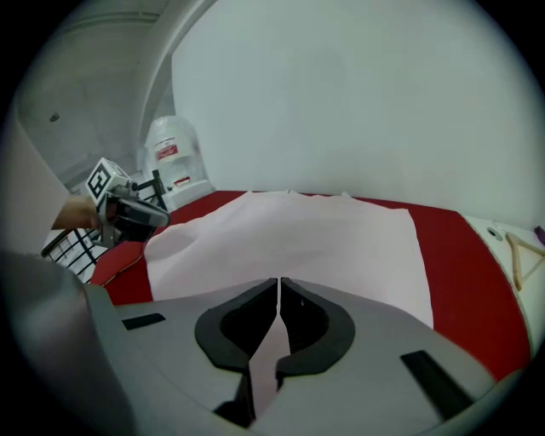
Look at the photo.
Of pixel [333, 186] and pixel [377, 119], the more remote from the camera is pixel [333, 186].
The estimated depth of pixel [221, 231] from the camera is 295 mm.
The 3D distance between pixel [221, 231] and pixel [381, 245] comes to 329 mm.
The distance between the lens and the garment at [298, 231] is 261 mm.
Between pixel [322, 106] and pixel [381, 245], the one more in the foreground is pixel [381, 245].
